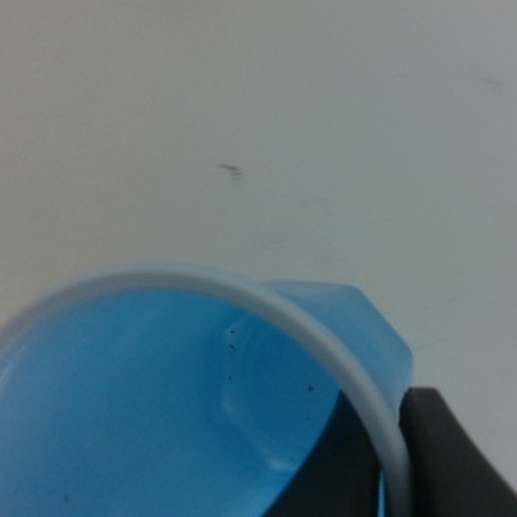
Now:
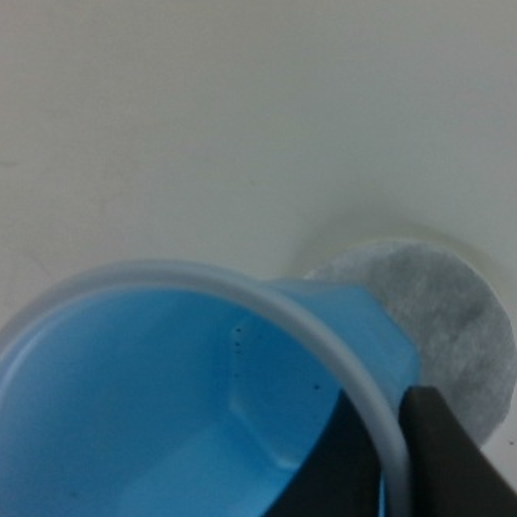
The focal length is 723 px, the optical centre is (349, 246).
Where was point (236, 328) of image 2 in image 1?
moved
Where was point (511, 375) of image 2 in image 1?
out of view
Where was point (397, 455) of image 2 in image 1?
on the gripper
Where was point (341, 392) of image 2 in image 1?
on the gripper
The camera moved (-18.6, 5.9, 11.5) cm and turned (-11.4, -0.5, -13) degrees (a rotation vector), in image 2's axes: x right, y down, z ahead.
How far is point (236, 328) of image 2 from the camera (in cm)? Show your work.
In image 1: it moved, so can't triangulate
Depth by eye ≈ 18.7 cm
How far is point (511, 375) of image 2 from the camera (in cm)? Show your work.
In image 1: out of view, so can't triangulate
Depth by eye ≈ 25.8 cm
